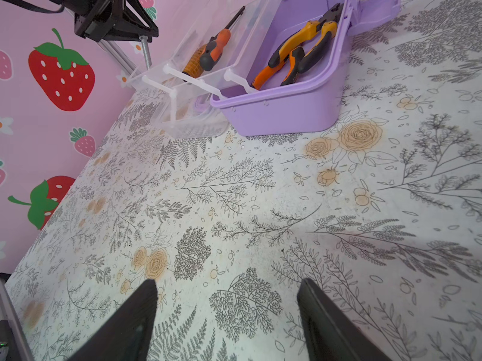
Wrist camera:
> Sideways and up-down adjustment to point the claw at the tool kit (mm)? No need to be exact. Don't use digits.
Right by seventy-eight millimetres, then up by ninety-nine millimetres
> how far left or right do the fingers have to go to be in line with the lilac handle
Give it in mm. No need to be exact. Don't use digits.
Right by one hundred sixty-five millimetres
> Along the approach vector, what's the offset from the TCP to the lilac handle (mm)? No need to be exact. Don't use digits.
Two hundred twelve millimetres
> need the TCP aimed at the lilac handle, camera frame up or down?
Up
